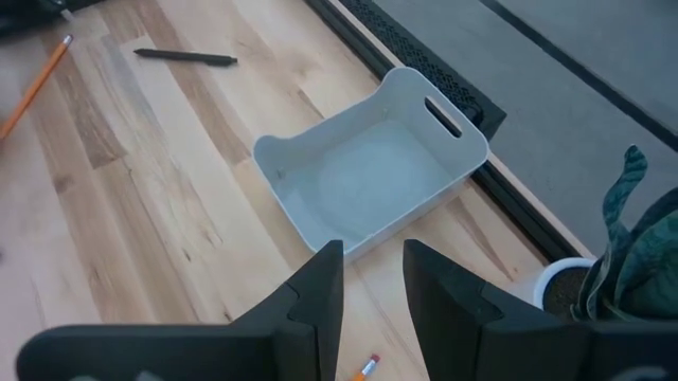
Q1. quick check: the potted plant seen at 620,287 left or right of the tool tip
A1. right

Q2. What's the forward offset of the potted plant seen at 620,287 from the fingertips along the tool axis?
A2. approximately 8.3 cm

